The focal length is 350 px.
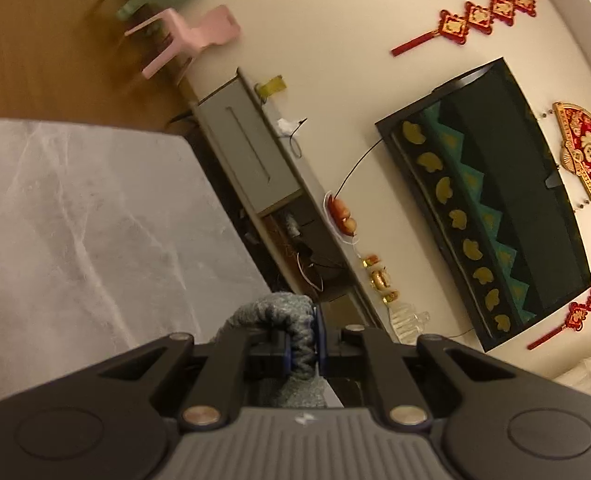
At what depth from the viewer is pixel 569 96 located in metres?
1.384

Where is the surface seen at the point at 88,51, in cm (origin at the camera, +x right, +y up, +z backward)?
(-92.9, 83.1, -117.1)

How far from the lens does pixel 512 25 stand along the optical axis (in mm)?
1377

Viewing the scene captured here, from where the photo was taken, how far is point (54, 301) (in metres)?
0.231

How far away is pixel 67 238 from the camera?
0.893 ft

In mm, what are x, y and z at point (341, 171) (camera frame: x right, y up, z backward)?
(238, 357, -1770)

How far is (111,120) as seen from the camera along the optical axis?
1176mm

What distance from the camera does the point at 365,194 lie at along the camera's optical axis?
1768 mm

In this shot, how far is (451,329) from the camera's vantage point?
71.29 inches

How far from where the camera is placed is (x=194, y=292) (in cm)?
41.7

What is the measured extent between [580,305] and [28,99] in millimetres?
2870

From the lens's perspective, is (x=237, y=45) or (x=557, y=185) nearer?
(x=557, y=185)

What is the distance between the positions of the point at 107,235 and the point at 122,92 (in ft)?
4.335

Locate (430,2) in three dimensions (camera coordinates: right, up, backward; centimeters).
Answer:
(72.6, 129.7, -145.9)

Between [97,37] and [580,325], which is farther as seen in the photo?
[580,325]

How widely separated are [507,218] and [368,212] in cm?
73.8

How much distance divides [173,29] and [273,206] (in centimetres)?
109.7

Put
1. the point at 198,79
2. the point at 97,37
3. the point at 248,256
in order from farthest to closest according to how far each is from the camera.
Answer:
1. the point at 198,79
2. the point at 97,37
3. the point at 248,256

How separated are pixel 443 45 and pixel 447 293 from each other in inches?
53.46

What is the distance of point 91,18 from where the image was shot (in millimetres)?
1254

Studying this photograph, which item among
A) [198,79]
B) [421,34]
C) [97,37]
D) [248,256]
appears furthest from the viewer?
[198,79]

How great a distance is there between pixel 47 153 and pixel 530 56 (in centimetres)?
212.5

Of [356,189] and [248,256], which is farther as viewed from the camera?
[356,189]
